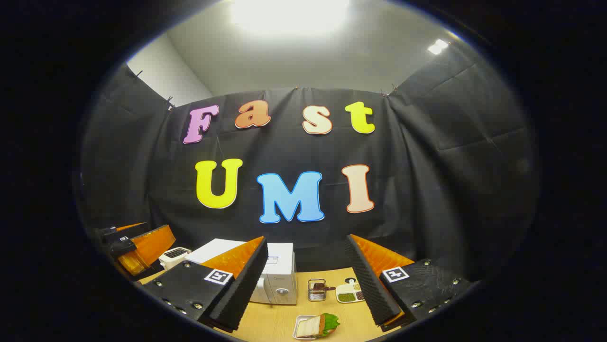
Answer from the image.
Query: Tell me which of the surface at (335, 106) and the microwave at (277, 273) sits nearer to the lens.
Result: the microwave at (277, 273)
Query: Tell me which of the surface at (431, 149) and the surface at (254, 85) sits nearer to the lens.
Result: the surface at (431, 149)
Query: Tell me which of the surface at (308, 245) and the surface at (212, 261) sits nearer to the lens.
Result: the surface at (212, 261)
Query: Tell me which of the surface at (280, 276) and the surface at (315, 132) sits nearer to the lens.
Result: the surface at (280, 276)
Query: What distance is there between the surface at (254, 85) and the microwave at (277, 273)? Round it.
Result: 2.43 metres
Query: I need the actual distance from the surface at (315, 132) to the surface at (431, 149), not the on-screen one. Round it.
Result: 0.70 metres
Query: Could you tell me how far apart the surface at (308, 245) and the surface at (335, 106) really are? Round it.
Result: 1.00 metres
